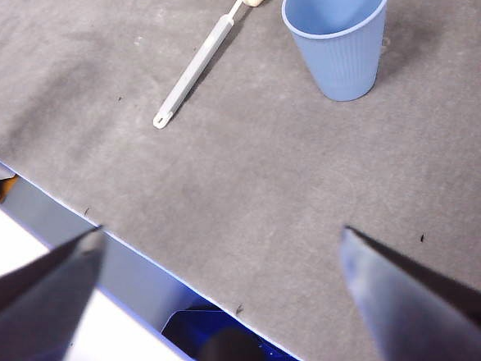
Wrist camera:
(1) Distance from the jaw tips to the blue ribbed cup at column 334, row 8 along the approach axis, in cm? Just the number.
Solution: 25.3
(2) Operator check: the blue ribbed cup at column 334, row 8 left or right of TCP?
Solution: right
